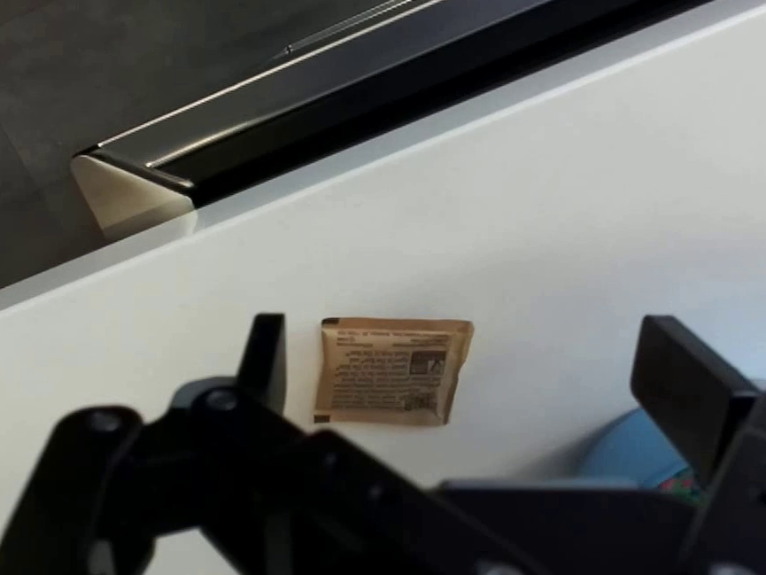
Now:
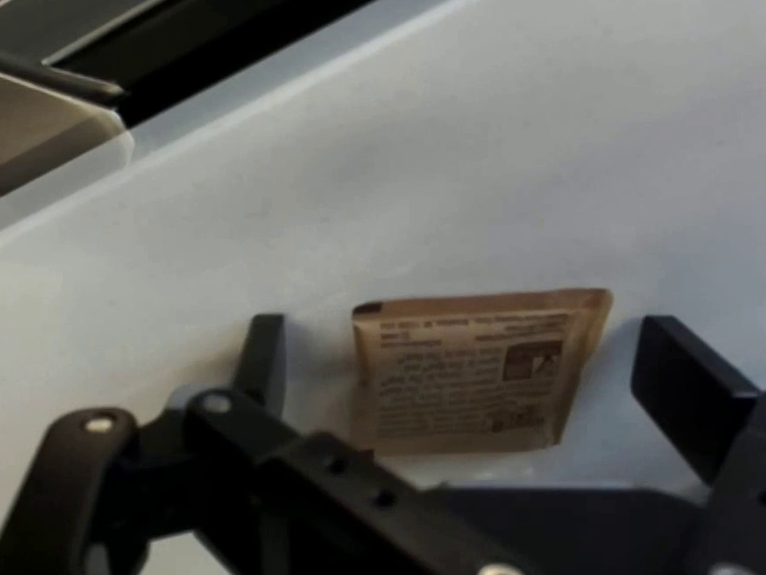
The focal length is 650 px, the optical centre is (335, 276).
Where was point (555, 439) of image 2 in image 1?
[444, 419]
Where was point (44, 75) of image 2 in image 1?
[148, 173]
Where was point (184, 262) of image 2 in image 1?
[227, 286]
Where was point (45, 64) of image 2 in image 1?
[149, 166]
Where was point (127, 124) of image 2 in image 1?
[195, 205]
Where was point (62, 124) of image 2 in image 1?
[154, 203]
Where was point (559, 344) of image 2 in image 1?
[444, 353]
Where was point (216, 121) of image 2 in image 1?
[254, 209]
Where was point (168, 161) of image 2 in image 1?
[225, 228]
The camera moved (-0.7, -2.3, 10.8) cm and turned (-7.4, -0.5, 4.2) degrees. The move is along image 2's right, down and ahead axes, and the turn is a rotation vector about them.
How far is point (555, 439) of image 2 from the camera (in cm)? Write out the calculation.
Match in image 1: (444, 419)
Lens distortion: small
Without the rotation = (444, 419) rotated by (7.4, 0.5, -4.2) degrees = (455, 325)
Disparity in y = 325 - 439 = -114 px
Pixels from centre = 325 - 276 = 49 px
Depth = (focal length * move down - pixels from centre * move ahead) / disparity = (650 * (-2.3) - 49 * 10.8) / (-114) = (-1495 - 529.2) / (-114) = -2024.2 / (-114) = 17.8 cm
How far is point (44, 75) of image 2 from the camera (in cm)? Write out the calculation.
Match in image 1: (148, 173)
Lens distortion: small
Without the rotation = (148, 173) rotated by (7.4, 0.5, -4.2) degrees = (139, 99)
Disparity in x = 139 - 44 = 95 px
Pixels from centre = 139 - 335 = -196 px
Depth = (focal length * move right - pixels from centre * move ahead) / disparity = (650 * (-0.7) - (-196) * 10.8) / 95 = (-455 - (-2116.8)) / 95 = 1661.8 / 95 = 17.5 cm
